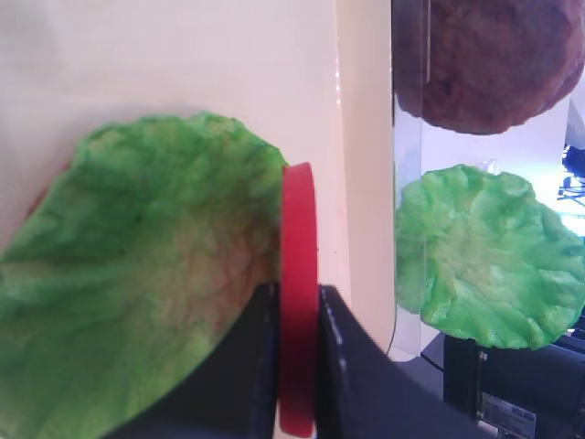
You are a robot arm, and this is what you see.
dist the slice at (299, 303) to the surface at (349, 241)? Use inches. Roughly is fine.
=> about 6 inches
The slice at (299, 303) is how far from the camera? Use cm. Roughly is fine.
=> about 10 centimetres
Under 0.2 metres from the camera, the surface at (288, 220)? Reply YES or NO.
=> YES
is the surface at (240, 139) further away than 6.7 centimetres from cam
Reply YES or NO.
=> YES
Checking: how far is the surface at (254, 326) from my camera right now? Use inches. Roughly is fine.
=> about 4 inches
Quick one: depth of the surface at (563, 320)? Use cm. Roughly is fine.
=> about 26 centimetres
